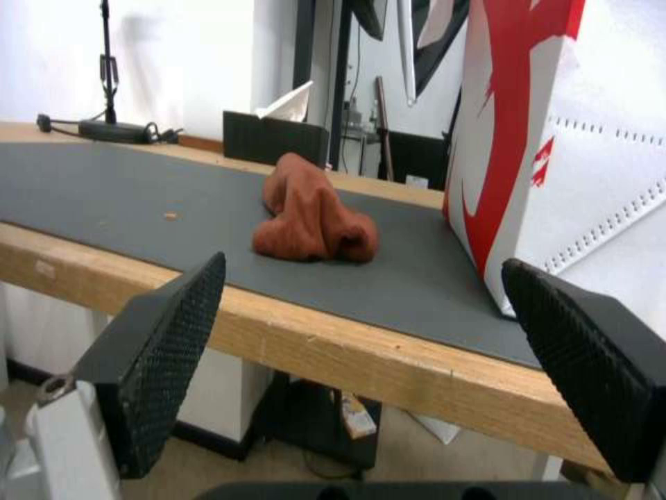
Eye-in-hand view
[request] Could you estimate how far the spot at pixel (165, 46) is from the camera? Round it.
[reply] around 90 centimetres
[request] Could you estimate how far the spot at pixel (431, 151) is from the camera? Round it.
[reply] around 266 centimetres
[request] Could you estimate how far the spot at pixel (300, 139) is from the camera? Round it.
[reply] around 76 centimetres
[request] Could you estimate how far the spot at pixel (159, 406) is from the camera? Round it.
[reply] around 8 centimetres
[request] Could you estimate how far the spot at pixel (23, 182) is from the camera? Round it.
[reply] around 37 centimetres
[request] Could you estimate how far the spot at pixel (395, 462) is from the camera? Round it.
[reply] around 115 centimetres
